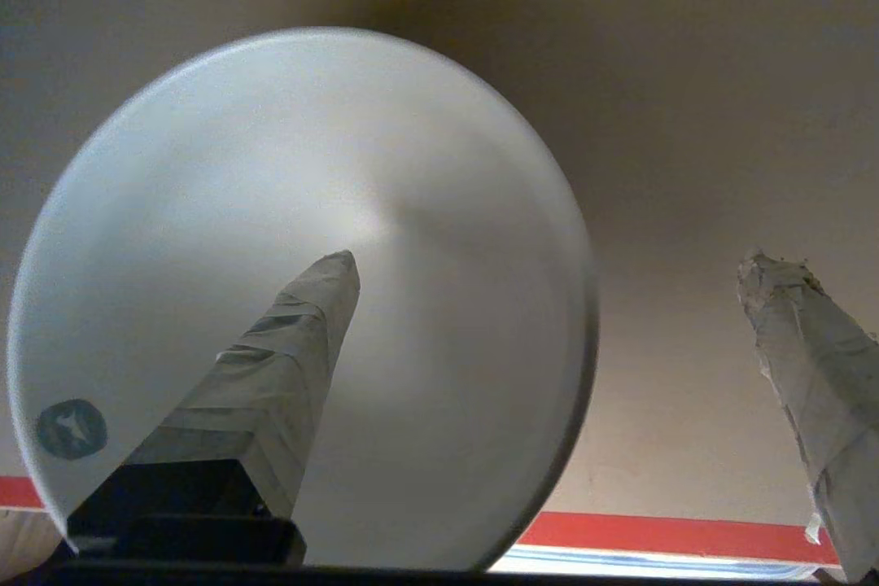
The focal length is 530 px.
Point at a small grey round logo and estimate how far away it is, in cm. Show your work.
Location: (70, 424)
Endpoints: (62, 402), (80, 457)
Span in pixels = √((80 − 62)² + (457 − 402)²) = 58 px
Actual span ≈ 1.2 cm
Distance = focal length × actual span ÷ span in pixels = 530 × 1.2 ÷ 58 = 11.0 cm
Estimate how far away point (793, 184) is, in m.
0.159
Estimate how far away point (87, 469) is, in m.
0.107
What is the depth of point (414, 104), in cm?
12.6
